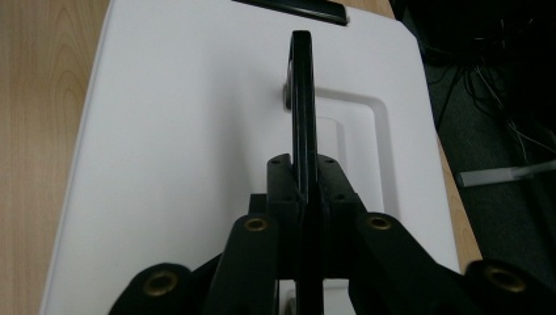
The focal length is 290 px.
<question>Could you estimate how far pixel (523, 185) is from the camera?
[A] 101.9 inches [B] 30.6 inches [C] 55.8 inches</question>
<answer>[C] 55.8 inches</answer>
<question>Could you estimate how far pixel (34, 62) is from the camera?
[A] 11.2 inches [B] 5.5 inches</question>
<answer>[A] 11.2 inches</answer>
<question>Could you estimate how far pixel (70, 43) is from the camera?
[A] 11.8 inches [B] 5.7 inches</question>
<answer>[A] 11.8 inches</answer>
<question>Could you estimate how far pixel (64, 124) is from the camera?
[A] 6.7 inches [B] 10.9 inches</question>
<answer>[B] 10.9 inches</answer>
<question>Could you estimate how far pixel (47, 70) is from the camera?
[A] 4.8 inches [B] 17.2 inches [C] 11.3 inches [D] 7.4 inches</question>
<answer>[C] 11.3 inches</answer>
<question>Could you estimate how far pixel (479, 154) is from the camera?
[A] 54.5 inches [B] 77.8 inches</question>
<answer>[A] 54.5 inches</answer>
<question>how far between pixel (64, 124) and pixel (34, 62)
[A] 4.1 inches [B] 2.9 inches [C] 5.8 inches [D] 2.0 inches</question>
<answer>[B] 2.9 inches</answer>
<question>camera to pixel (30, 250) distance pls
[A] 67.9 inches [B] 18.3 inches [C] 35.3 inches [D] 9.5 inches</question>
<answer>[D] 9.5 inches</answer>
